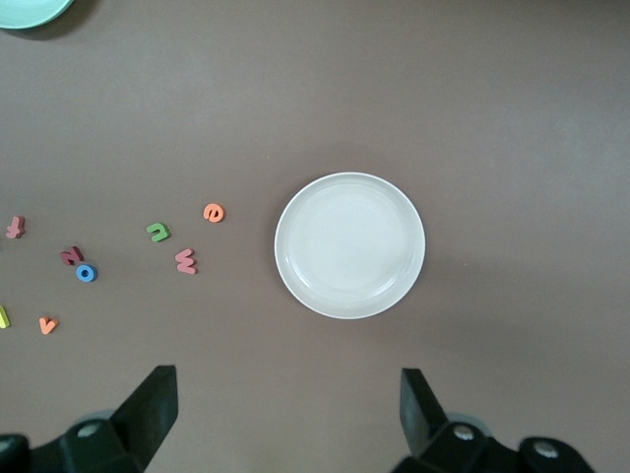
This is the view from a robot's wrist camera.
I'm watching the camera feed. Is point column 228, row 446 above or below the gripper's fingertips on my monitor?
Point column 228, row 446 appears below the gripper's fingertips in the image.
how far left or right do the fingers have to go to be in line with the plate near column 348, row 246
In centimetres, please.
Estimate: 5.7 centimetres to the right.
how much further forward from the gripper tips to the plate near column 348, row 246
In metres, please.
0.361 metres or so.
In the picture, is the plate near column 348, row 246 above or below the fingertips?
In the picture, the plate near column 348, row 246 is above the fingertips.
